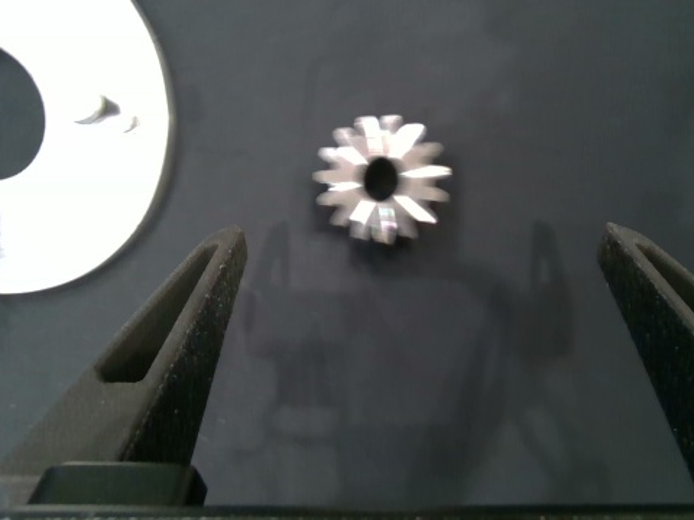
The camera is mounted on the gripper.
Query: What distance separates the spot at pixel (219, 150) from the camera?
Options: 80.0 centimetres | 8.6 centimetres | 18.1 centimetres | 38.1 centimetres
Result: 18.1 centimetres
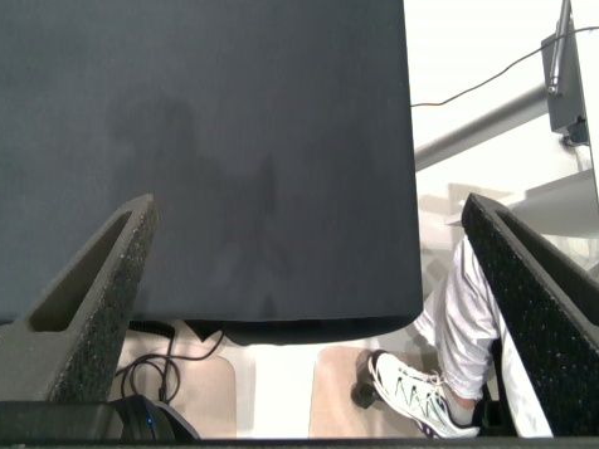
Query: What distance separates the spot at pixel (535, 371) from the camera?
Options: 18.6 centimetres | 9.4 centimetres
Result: 9.4 centimetres
